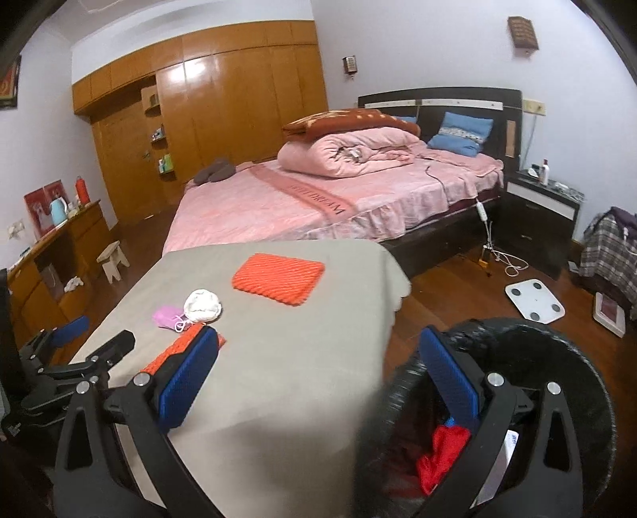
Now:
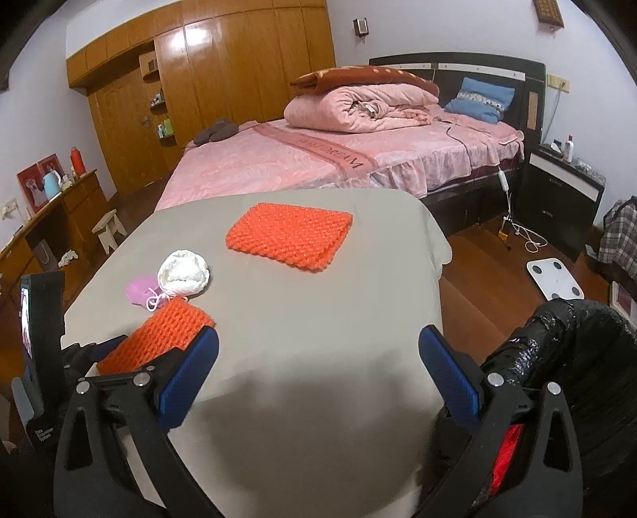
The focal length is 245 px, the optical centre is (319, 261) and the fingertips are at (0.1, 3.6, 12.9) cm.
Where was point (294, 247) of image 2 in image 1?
[281, 288]
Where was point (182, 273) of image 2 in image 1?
[202, 306]
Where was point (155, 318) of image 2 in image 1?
[182, 338]
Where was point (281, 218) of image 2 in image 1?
[272, 266]
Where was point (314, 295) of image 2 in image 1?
[294, 322]
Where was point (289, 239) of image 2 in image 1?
[278, 282]
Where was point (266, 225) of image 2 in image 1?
[261, 271]
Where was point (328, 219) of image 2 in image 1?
[305, 267]
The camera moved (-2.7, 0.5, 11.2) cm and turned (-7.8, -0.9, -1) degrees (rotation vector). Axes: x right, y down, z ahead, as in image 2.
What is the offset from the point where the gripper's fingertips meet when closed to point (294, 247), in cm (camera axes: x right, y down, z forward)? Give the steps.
In image 1: (281, 288)
Lens distortion: small
Without the rotation = (281, 288) rotated by (7.8, 0.9, 1) degrees = (285, 254)
Parallax in x = 285 - 294 = -9 px, too small to triangulate
Depth by eye ≈ 26.0 cm
Right of the camera = (x - centre x) × depth / focal length = (294 - 319) × 26.0 / 245 = -2.7 cm
Down from the camera = (y - centre y) × depth / focal length = (247 - 261) × 26.0 / 245 = -1.5 cm
Offset = (right, down, depth) - fingertips = (-2.7, -1.5, 26.0) - (0.1, 3.6, 12.9) = (-2.8, -5.1, 13.1) cm
Between the fingers? no
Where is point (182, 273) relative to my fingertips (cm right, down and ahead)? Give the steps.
In image 1: (202, 306)
Lens distortion: significant, but it mostly cancels in the depth
Without the rotation = (202, 306) rotated by (7.8, 0.9, 1) degrees = (208, 270)
Parallax in x = 208 - 182 = 26 px
Pixels from centre = 208 - 319 = -111 px
Depth = (focal length × move right - pixels from centre × move ahead) / parallax = (245 × (-2.7) - (-111) × 11.2) / 26 = (-661.5 - (-1243.2)) / 26 = 581.7 / 26 = 22.4 cm
Right of the camera ≈ -14.1 cm
Down from the camera ≈ 1.3 cm
Offset = (right, down, depth) - fingertips = (-14.1, 1.3, 22.4) - (0.1, 3.6, 12.9) = (-14.2, -2.3, 9.5) cm
Between the fingers? no
